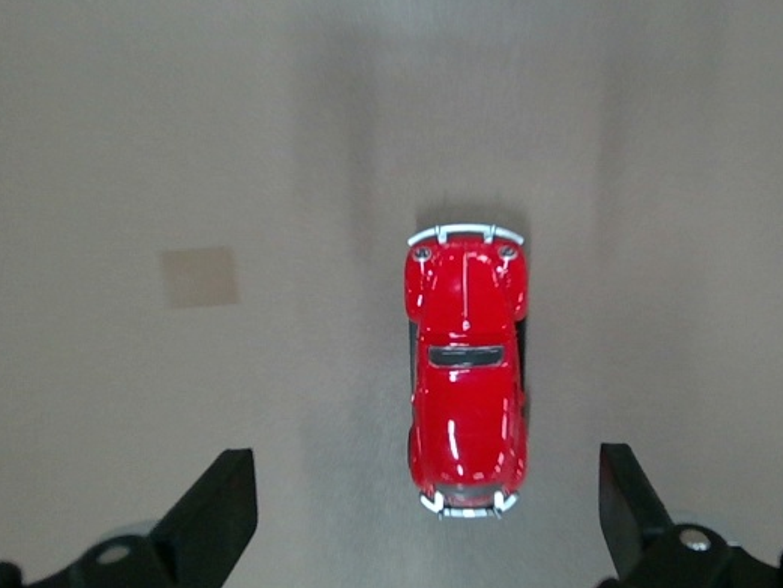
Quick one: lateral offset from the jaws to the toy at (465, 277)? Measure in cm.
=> Right: 1 centimetre
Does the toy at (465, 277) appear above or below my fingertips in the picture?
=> Above
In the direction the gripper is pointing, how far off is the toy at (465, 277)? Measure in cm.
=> 4 centimetres
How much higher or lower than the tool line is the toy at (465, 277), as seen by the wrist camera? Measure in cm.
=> Up: 5 centimetres
